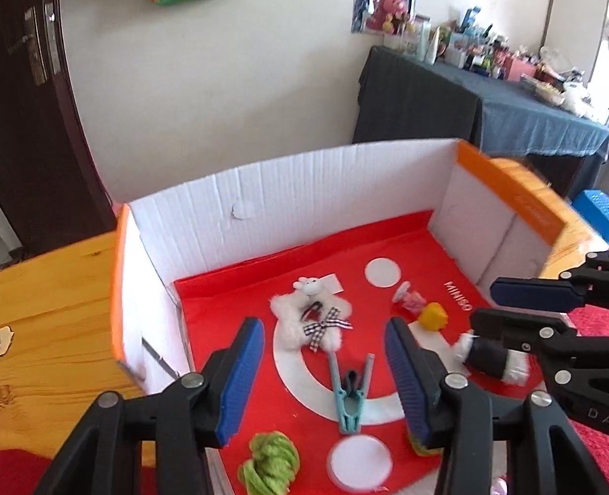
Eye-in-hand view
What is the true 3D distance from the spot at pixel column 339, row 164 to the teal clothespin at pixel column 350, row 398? Around 6.7 inches.
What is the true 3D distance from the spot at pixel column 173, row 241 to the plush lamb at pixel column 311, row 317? Around 4.6 inches.
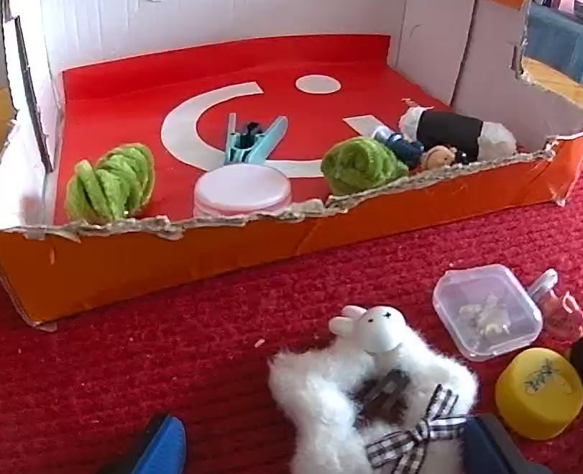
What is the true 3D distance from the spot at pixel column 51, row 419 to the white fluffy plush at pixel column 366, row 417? Around 3.8 inches.
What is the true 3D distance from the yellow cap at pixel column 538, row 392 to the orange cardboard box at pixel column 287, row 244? Around 3.9 inches.
